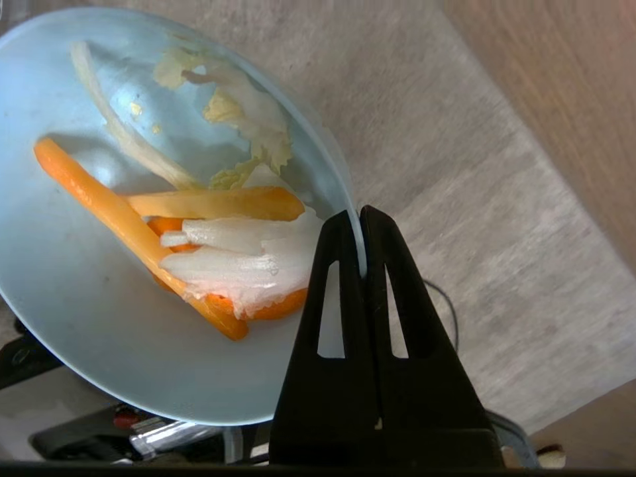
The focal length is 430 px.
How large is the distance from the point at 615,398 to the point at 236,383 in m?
1.554

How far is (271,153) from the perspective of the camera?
0.416ft

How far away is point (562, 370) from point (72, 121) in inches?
51.66

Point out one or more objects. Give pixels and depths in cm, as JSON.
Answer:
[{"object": "dish", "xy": [66, 274], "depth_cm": 14.1}]

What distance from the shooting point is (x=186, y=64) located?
11.5cm

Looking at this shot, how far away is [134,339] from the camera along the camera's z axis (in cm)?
14.5

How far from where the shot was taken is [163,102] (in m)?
0.127

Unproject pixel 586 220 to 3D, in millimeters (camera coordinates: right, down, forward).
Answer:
(522, -34, 813)

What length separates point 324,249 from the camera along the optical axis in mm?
107

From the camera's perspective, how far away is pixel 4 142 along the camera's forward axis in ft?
0.383

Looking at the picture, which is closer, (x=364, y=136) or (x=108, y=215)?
(x=108, y=215)

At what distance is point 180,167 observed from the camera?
5.35 inches

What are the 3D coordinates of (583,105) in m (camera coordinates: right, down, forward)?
(0.422, -0.212, 0.665)

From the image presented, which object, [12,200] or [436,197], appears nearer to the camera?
[12,200]

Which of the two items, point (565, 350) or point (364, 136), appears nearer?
point (364, 136)

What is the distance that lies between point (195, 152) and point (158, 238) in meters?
0.030

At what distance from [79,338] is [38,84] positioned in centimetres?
7.7

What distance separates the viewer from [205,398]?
0.136 m
